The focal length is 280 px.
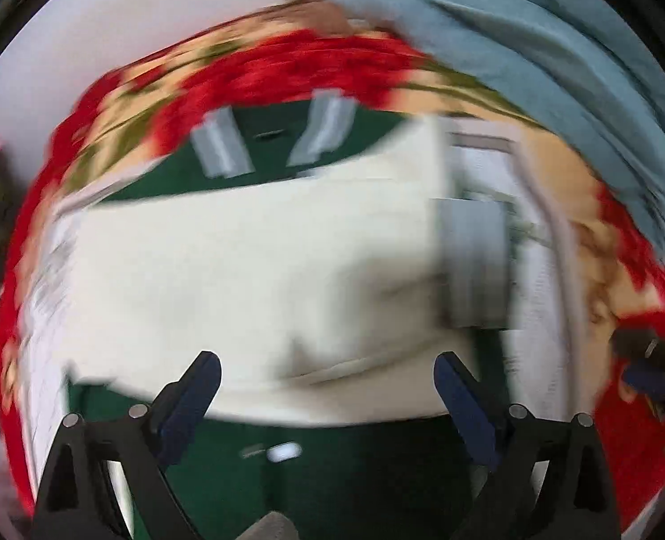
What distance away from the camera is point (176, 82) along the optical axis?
0.383 metres

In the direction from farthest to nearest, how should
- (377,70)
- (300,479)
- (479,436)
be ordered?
(377,70) → (300,479) → (479,436)

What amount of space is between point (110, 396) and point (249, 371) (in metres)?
0.172

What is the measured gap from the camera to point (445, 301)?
19.3 cm

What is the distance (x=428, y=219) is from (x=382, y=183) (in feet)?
0.172

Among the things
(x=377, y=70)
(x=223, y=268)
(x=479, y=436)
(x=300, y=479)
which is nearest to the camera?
(x=479, y=436)

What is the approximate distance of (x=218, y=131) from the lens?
0.870 ft

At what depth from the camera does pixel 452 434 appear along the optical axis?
156 millimetres

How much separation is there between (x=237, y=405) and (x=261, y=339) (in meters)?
0.056

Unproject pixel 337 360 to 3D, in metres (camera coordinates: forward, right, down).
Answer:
(0.185, 0.003, 0.063)

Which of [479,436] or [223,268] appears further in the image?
[223,268]

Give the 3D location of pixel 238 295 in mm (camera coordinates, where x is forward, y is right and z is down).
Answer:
(205, -73, 20)

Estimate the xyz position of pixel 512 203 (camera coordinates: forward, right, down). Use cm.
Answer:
(22.4, 17.8, -6.6)

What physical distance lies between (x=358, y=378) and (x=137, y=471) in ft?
0.528

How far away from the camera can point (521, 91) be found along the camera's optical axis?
0.779ft

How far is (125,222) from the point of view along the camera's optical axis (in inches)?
9.91

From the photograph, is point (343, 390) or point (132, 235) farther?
point (132, 235)

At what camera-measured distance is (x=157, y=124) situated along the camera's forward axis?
0.353 m

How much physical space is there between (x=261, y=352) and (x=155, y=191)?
0.223 meters

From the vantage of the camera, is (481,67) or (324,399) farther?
(481,67)

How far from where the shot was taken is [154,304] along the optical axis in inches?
8.40

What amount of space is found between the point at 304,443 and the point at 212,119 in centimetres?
34.2

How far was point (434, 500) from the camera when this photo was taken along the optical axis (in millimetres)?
133
